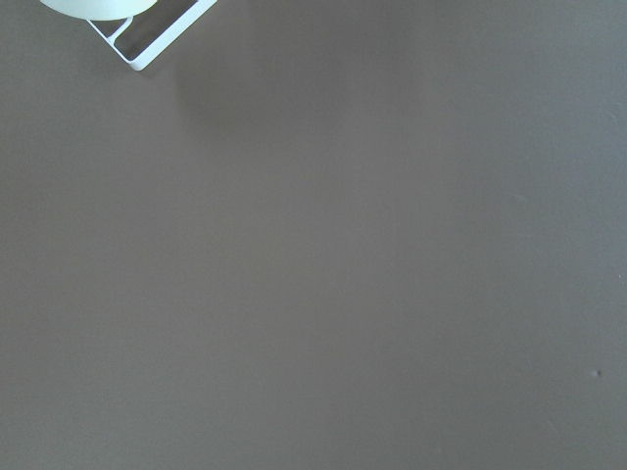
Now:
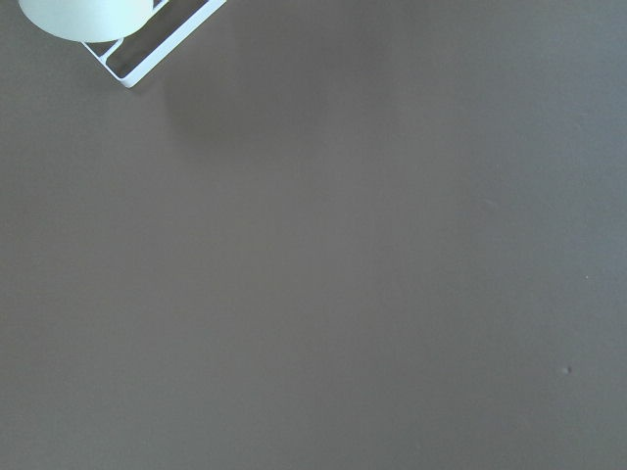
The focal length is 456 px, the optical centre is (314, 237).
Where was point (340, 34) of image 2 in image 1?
[362, 15]
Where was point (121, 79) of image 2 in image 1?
[131, 62]
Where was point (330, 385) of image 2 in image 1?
[348, 386]
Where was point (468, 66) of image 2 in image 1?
[499, 50]
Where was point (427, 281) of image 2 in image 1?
[451, 279]
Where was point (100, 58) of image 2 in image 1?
[108, 38]
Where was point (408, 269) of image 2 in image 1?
[431, 266]
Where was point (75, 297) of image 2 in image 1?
[83, 291]
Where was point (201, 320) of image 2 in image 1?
[213, 317]
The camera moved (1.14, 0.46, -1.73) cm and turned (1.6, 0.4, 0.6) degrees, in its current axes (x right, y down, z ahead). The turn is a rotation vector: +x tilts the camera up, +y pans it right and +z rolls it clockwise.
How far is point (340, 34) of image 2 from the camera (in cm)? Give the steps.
In image 1: (362, 15)
Lens distortion: small
With the camera's turn undone = (362, 15) rotated by (-1.6, -0.4, -0.6) degrees = (356, 30)
Parallax in x = 356 - 340 = 16 px
Pixels from centre = 356 - 314 = 42 px
Depth = (focal length * move right - pixels from centre * move ahead) / parallax = (456 * 1.14 - 42 * (-1.73)) / 16 = (519.84 - (-72.66)) / 16 = 592.5 / 16 = 37.0 cm
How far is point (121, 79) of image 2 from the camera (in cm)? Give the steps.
In image 1: (131, 62)
Lens distortion: small
With the camera's turn undone = (131, 62) rotated by (-1.6, -0.4, -0.6) degrees = (127, 78)
Parallax in x = 127 - 121 = 6 px, too small to triangulate
Estimated depth ~ 35.7 cm
